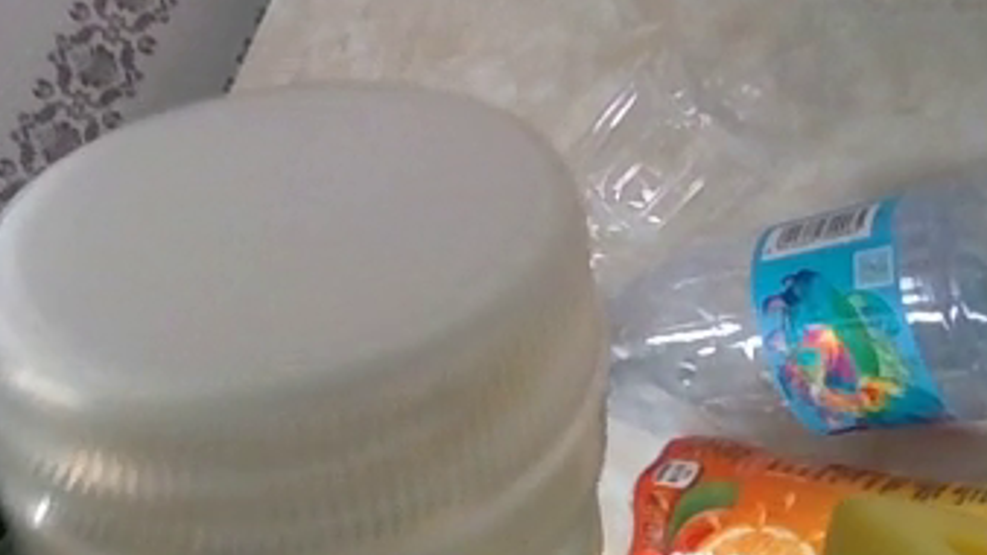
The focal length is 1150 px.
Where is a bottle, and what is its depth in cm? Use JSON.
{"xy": [921, 305], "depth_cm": 32.8}
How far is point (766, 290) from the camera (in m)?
0.362
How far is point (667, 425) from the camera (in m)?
0.447
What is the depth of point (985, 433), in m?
0.364
